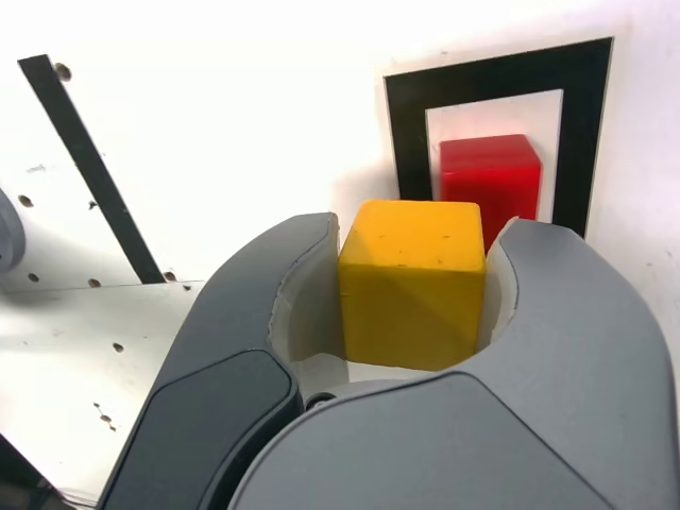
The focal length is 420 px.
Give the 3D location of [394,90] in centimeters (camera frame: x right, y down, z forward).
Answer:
(2.8, -7.9, 19.9)

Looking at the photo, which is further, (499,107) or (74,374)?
(74,374)

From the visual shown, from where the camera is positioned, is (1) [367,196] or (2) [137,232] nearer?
(1) [367,196]

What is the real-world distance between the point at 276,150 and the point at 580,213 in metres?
0.165

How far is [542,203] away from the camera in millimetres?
217

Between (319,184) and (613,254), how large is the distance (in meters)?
0.168

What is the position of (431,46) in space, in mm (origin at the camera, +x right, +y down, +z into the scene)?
(43, -95, 186)

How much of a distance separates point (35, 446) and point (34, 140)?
15.70 inches

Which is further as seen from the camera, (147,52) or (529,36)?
(147,52)

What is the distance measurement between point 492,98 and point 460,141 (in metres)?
0.024

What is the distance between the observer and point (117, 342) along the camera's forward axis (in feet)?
1.107

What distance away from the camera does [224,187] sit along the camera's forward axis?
9.54 inches

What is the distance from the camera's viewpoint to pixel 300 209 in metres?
0.243

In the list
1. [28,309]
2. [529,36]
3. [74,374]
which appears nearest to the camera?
[529,36]

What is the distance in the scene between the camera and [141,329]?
1.064 feet

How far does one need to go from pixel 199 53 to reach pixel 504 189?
0.521 ft

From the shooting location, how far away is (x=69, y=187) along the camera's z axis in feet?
0.852

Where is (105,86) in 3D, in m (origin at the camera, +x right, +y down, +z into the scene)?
(-0.124, -0.090, 0.220)

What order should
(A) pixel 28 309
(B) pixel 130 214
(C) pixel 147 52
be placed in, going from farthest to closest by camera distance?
(A) pixel 28 309 → (B) pixel 130 214 → (C) pixel 147 52

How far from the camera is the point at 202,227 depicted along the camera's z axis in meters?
0.261

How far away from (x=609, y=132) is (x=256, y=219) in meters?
0.190

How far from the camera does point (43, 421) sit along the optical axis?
17.02 inches

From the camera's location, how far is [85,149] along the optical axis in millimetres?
243
